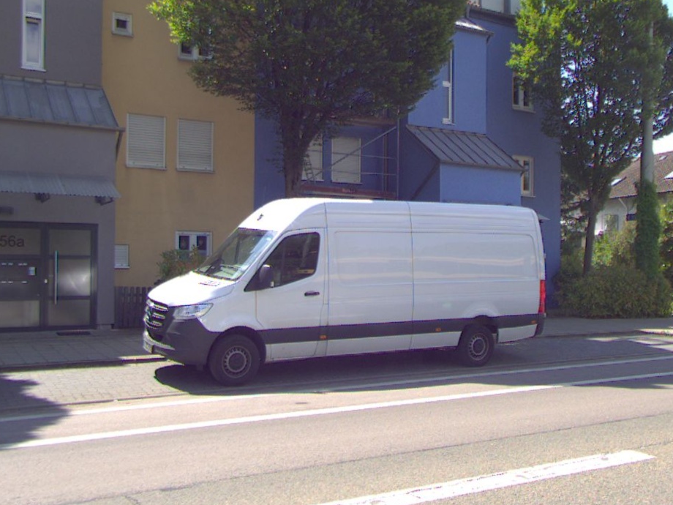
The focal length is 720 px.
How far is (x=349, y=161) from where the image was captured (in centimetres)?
2058

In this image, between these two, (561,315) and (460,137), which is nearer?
(561,315)

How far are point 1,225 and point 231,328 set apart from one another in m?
6.18

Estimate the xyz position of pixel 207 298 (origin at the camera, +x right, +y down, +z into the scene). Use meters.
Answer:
(-1.76, 0.61, 9.74)

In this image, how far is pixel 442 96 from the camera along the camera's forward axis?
74.5ft

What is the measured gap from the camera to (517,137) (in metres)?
23.8

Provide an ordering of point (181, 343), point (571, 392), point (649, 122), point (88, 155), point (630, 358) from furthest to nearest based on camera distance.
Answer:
point (649, 122) > point (88, 155) > point (630, 358) > point (181, 343) > point (571, 392)

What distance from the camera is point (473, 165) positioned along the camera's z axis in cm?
1959

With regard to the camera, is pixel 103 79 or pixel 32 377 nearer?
pixel 32 377

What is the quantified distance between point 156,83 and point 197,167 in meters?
2.19

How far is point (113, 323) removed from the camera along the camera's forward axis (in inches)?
585

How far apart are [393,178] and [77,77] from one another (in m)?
8.81

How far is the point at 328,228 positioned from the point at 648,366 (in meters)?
5.19

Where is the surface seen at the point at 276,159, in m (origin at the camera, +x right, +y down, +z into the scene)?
(-1.62, -2.39, 19.33)

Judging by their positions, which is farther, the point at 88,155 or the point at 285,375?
the point at 88,155

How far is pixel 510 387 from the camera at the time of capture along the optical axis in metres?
8.75

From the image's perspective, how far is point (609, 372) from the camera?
1034 centimetres

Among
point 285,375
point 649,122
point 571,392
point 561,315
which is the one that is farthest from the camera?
point 649,122

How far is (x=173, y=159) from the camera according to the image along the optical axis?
1796cm

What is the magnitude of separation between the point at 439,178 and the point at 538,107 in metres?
7.28

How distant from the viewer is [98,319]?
1451 centimetres

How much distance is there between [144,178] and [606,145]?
13547mm

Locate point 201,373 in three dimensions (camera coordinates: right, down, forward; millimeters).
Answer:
(-1959, 1681, 10394)
